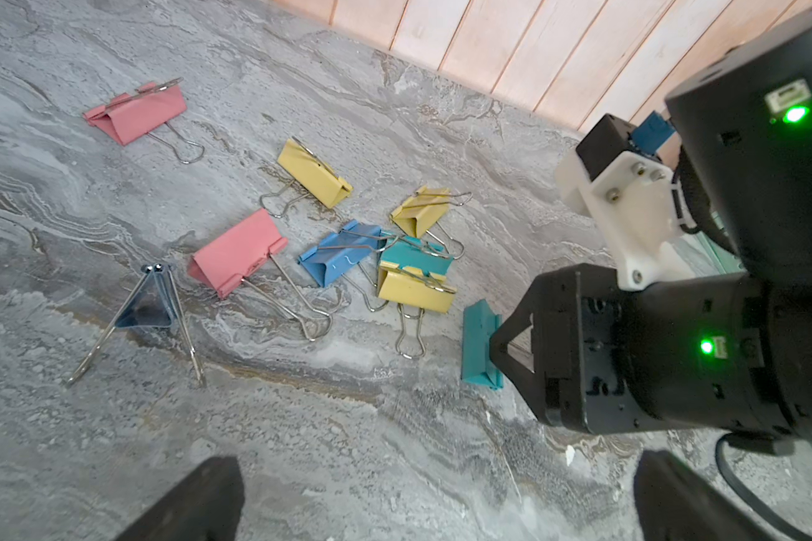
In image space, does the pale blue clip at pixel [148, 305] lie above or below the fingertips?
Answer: above
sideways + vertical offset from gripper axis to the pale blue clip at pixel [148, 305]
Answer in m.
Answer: left: 0.142, down: 0.036
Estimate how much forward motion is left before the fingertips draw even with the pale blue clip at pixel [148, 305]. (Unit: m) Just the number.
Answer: 0.106
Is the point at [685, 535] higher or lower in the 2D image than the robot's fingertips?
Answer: lower
